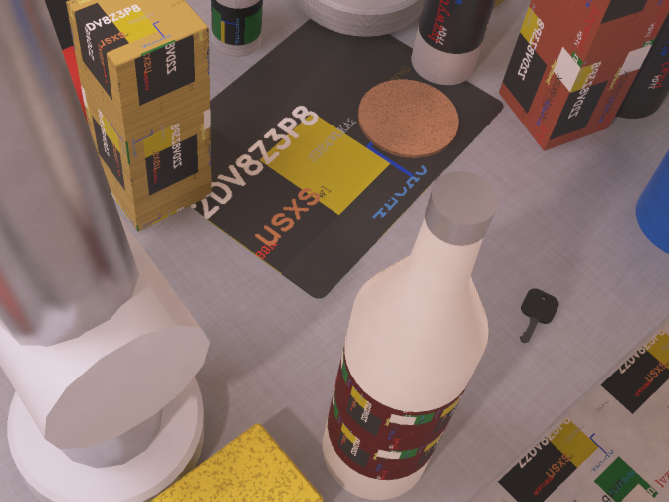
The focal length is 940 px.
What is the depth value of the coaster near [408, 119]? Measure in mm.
Maybe 848 mm.
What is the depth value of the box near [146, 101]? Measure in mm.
Maybe 644 mm.
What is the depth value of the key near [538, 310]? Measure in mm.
Maybe 753 mm.
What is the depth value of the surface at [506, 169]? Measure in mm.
Maybe 833 mm.
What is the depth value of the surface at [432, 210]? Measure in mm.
Maybe 428 mm.
